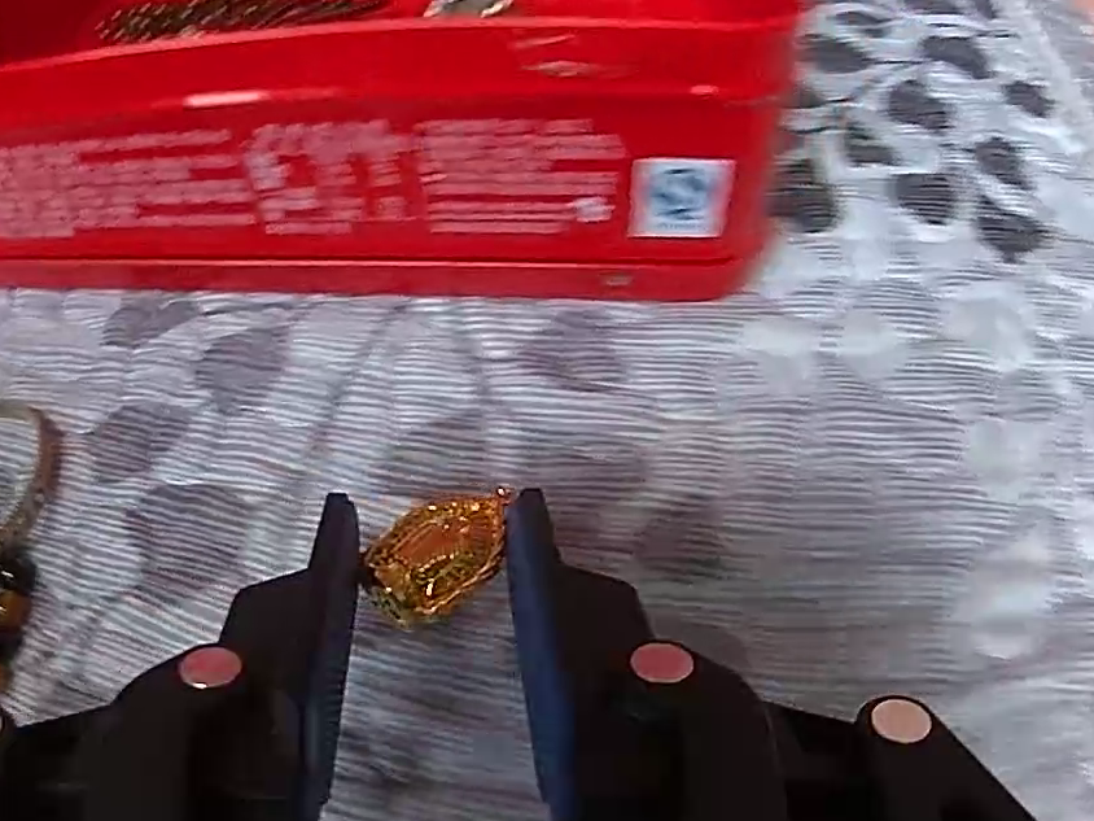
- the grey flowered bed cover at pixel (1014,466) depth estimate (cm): 12.7
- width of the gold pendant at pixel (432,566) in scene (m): 0.016
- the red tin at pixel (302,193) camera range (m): 0.155
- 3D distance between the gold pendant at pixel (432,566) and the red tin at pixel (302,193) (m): 0.077
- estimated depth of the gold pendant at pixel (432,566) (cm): 11.8
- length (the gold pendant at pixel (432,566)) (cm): 2.8
